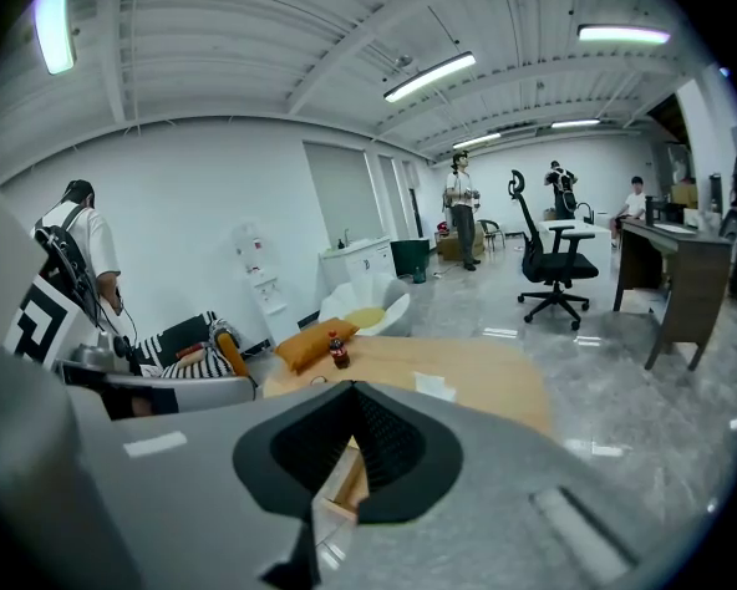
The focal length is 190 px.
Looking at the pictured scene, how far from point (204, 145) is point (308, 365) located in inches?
93.66

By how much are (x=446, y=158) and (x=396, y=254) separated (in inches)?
149.51

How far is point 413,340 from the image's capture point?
0.772 m

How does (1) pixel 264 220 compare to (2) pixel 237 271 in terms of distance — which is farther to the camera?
(1) pixel 264 220

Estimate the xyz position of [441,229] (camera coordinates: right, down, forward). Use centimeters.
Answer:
(175.3, -155.0, 423.7)

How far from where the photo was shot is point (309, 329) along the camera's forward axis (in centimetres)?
81.7

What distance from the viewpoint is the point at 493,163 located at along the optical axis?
3.557m

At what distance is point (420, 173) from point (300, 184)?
11.815 feet

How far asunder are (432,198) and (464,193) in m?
2.356

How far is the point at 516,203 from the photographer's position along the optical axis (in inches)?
140.91

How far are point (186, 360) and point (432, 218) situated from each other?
5342 mm

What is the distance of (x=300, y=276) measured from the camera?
7.110ft

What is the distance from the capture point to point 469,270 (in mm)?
2790

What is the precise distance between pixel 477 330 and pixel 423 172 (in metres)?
4.711

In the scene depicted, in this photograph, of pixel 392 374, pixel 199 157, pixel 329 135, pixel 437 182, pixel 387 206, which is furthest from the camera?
pixel 437 182

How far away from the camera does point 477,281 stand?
7.627 ft

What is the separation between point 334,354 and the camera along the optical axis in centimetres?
66.8

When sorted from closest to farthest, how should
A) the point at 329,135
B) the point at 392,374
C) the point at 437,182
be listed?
the point at 392,374
the point at 329,135
the point at 437,182

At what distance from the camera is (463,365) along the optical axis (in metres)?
0.570

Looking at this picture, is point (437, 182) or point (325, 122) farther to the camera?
point (437, 182)

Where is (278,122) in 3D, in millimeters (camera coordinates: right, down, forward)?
(-1155, -2281, 1778)

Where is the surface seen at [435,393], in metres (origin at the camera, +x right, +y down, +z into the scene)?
(0.168, 0.247, 0.432)

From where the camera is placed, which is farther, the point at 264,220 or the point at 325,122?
the point at 325,122
